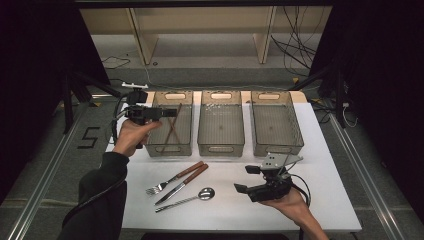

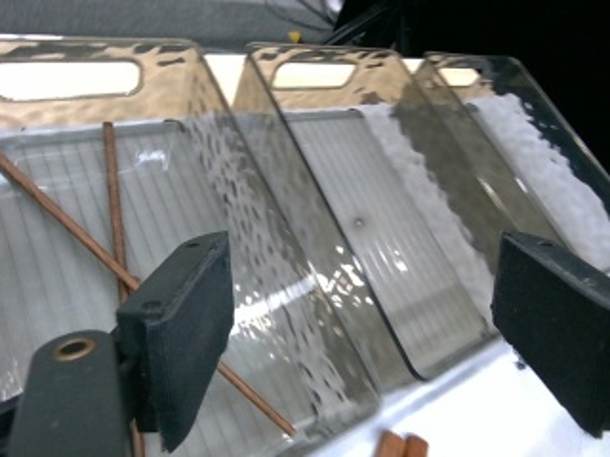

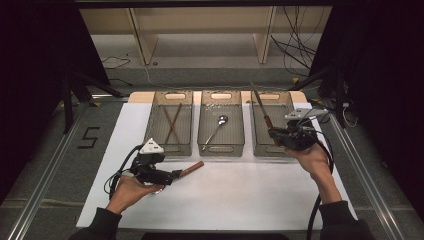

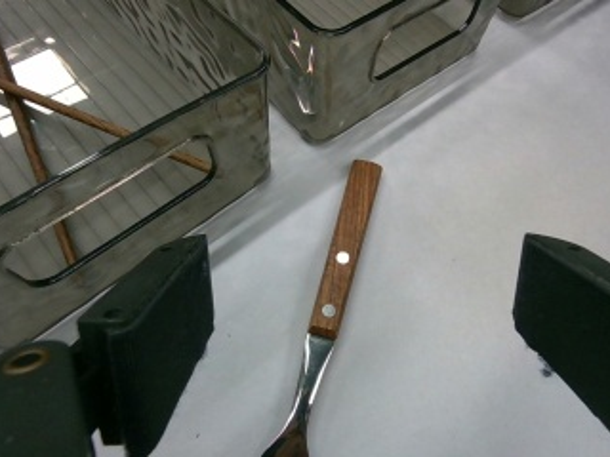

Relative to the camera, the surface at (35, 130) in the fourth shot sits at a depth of 233 millimeters.
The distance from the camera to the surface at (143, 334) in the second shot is 65 millimeters.
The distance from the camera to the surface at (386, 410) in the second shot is 281 millimeters.
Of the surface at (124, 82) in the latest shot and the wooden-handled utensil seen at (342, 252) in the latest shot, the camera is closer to the wooden-handled utensil seen at (342, 252) in the latest shot.
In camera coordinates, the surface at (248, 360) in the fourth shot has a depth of 183 millimeters.
